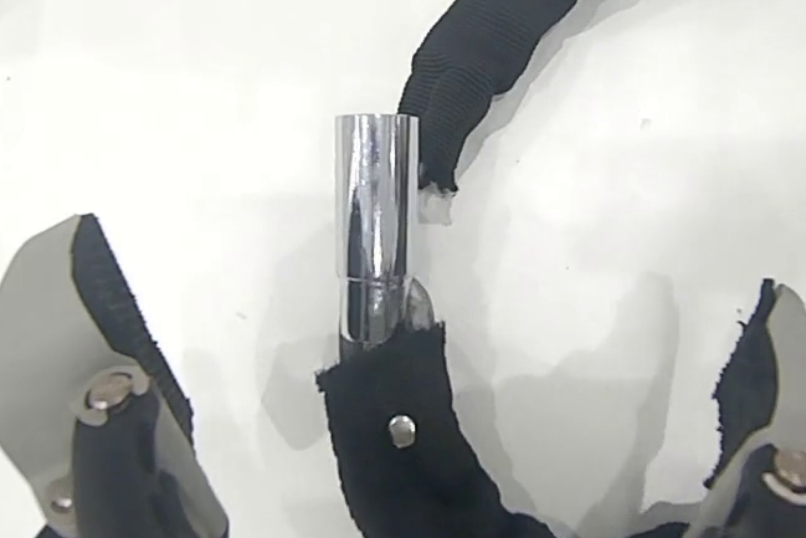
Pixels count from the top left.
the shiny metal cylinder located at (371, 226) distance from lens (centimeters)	13.0
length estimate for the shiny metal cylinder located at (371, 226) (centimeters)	5.0
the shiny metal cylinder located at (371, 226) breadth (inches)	0.6
